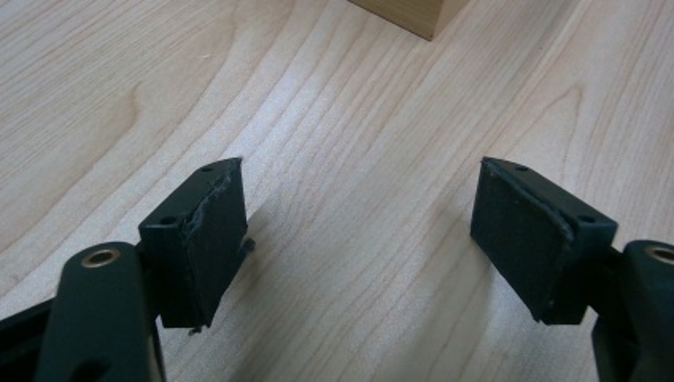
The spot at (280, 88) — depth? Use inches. 5.0 in
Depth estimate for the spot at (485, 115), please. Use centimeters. 12.3 cm
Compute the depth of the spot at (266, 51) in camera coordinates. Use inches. 5.3 in
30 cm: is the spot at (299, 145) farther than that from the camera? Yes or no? no
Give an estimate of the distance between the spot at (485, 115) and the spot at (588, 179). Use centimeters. 3.9 cm
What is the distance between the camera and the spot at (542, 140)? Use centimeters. 11.9 cm
